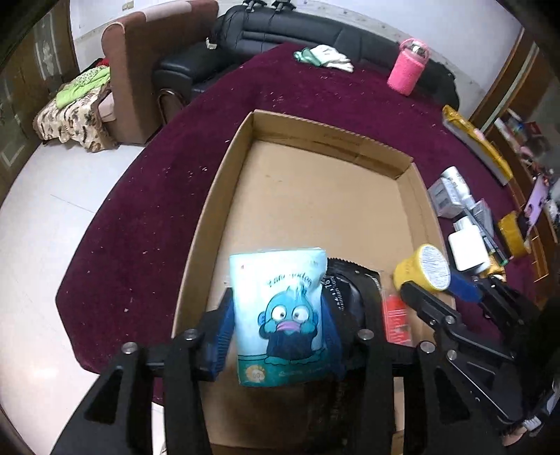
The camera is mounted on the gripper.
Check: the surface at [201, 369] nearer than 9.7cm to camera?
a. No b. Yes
b
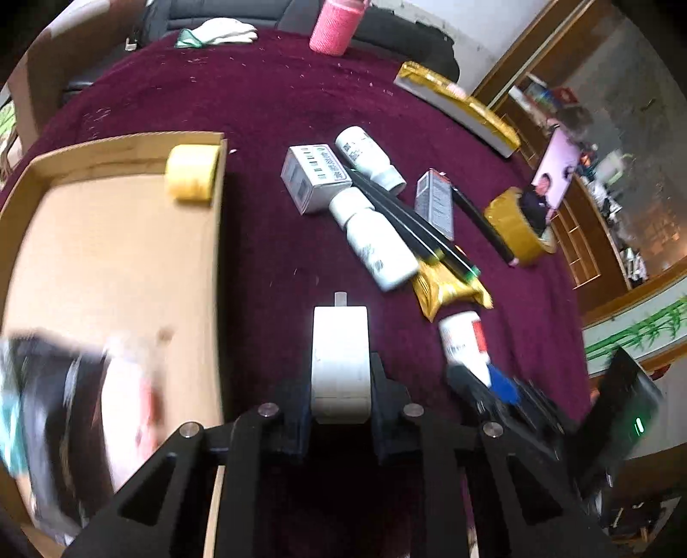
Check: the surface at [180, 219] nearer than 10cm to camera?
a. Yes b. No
b
